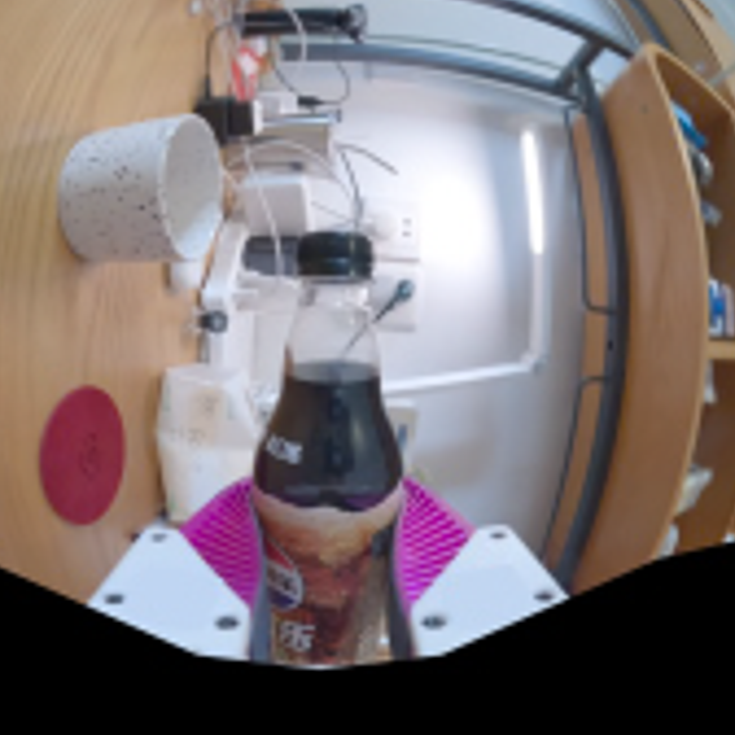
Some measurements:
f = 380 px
- Tell which is farther away: the white mug at (137, 185) or the point at (365, 404).
- the white mug at (137, 185)
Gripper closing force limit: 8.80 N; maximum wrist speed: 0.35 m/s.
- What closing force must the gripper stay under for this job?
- The gripper's closing force must stay within 8.80 N.
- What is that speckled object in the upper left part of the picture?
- It is a white cup with dark speckles.
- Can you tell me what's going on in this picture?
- A gripper with pink ribbed fingers holds a bottle of dark drink near a wooden desk with a cup, a coaster and some cables, with a metal frame and shelves nearby.
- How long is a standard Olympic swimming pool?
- A standard Olympic swimming pool is 50 metres long.
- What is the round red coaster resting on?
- The wooden desk
